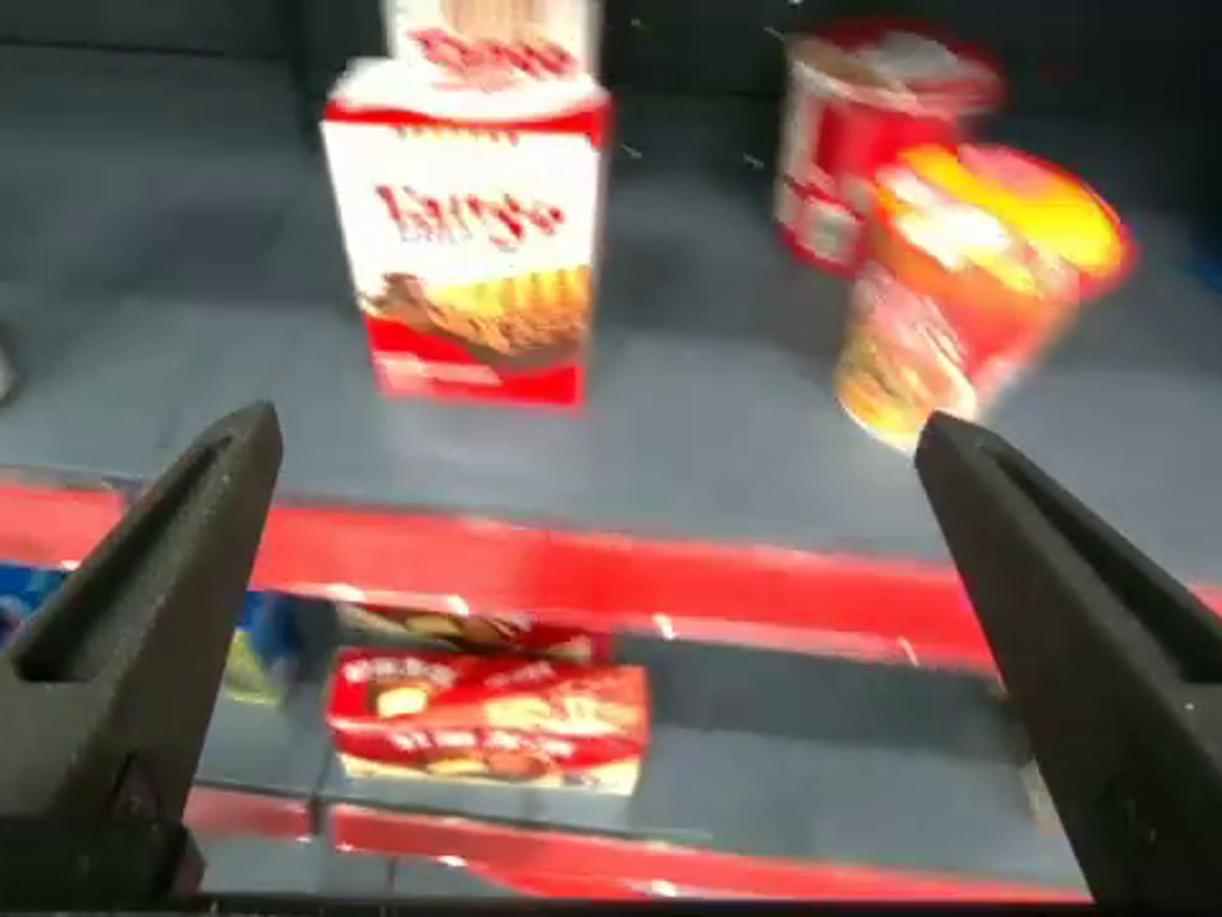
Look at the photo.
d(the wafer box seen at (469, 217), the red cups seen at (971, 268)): 19 centimetres
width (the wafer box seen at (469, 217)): 10 centimetres
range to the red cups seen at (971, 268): 30 centimetres
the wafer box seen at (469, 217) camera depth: 33 centimetres
